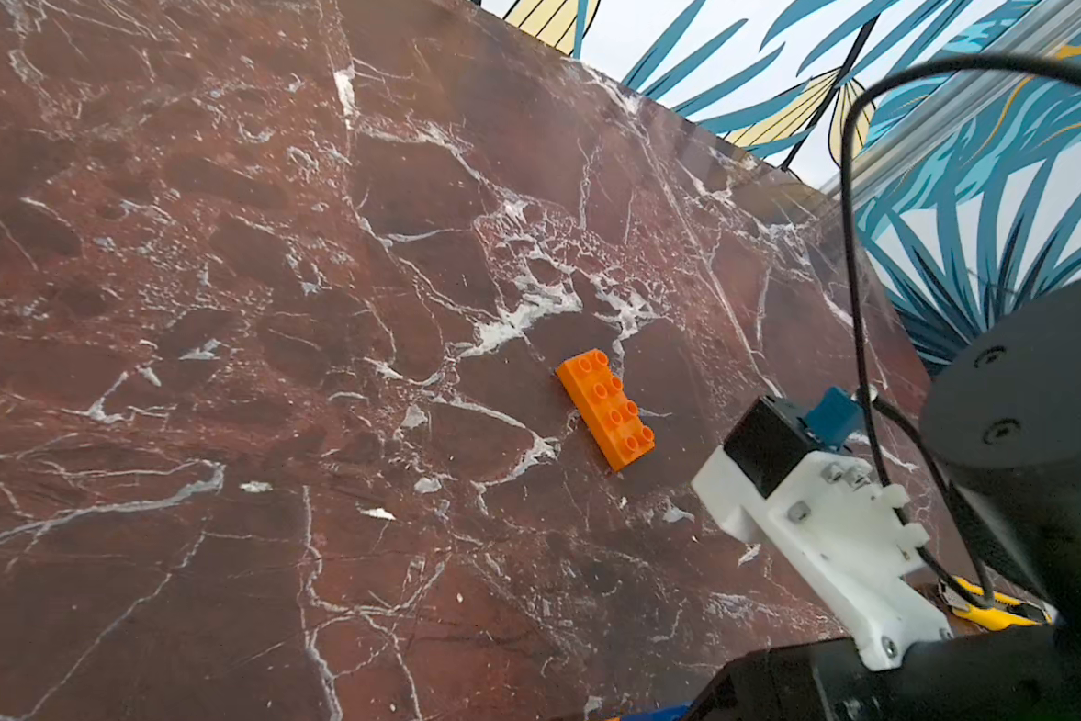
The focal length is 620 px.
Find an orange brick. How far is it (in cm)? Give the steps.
Location: (594, 388)
Endpoints: (576, 356), (637, 458)
Span in pixels = √((637 - 576)² + (458 - 356)²) = 119 px
Real span ≈ 6.3 cm
Distance = focal length · real span / span in pixels = 620 · 6.3 / 119 = 32.8 cm
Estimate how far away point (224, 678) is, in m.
0.203
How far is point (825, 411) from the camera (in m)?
0.221
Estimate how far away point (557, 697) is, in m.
0.263
